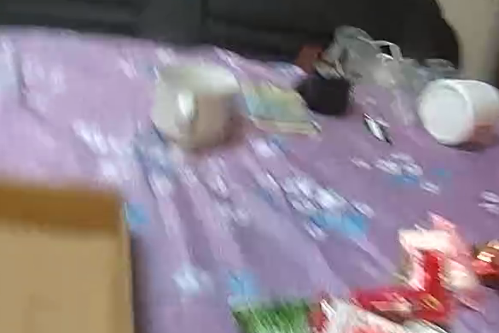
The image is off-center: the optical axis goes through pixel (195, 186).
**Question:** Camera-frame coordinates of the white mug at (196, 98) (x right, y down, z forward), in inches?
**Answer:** (0.2, -3.4, 18.6)

